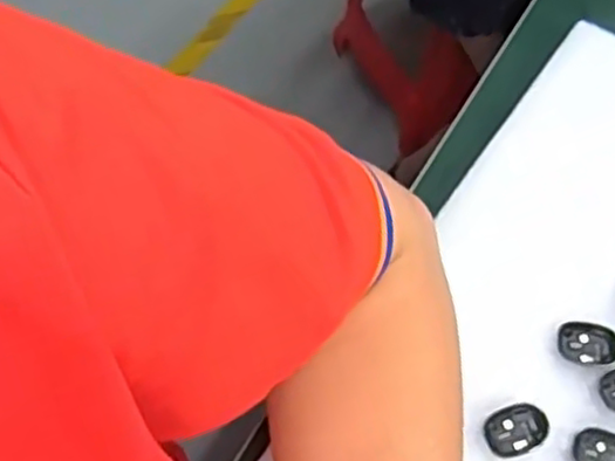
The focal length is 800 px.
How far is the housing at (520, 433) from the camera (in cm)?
34.0
